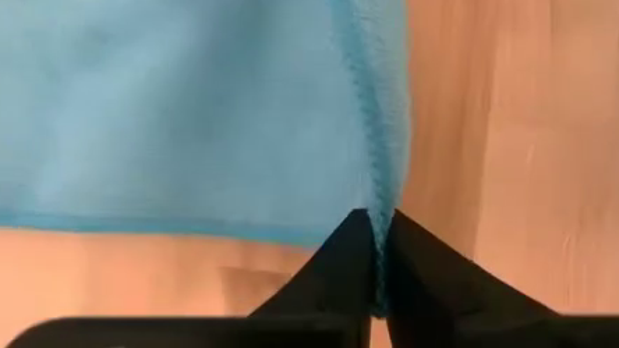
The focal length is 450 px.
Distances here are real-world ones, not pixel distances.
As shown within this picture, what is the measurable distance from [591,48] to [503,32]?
0.100 feet

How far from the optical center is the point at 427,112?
146 millimetres

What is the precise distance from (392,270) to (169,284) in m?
0.092

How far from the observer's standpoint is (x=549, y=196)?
5.78 inches

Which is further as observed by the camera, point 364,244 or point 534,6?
point 534,6

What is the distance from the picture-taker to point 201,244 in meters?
0.150

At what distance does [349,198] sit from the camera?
146mm

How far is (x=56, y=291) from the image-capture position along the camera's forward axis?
0.498 ft

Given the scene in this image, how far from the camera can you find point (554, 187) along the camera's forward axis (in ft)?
0.481

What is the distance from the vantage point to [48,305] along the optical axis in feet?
0.499

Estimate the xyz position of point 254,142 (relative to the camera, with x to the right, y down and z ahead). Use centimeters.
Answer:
(-1.8, -1.0, 14.7)

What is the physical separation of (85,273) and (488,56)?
15.0cm

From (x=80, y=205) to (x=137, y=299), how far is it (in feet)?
0.118

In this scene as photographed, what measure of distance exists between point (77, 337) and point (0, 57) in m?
0.147

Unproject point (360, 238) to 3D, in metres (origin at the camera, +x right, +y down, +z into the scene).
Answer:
(0.010, 0.012, 0.086)

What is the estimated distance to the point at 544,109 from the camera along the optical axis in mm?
146

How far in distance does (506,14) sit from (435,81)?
0.033 meters

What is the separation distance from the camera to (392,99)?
0.475ft

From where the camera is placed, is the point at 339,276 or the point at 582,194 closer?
the point at 339,276

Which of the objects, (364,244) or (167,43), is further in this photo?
(167,43)

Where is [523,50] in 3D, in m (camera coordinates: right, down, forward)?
(0.071, -0.041, 0.145)
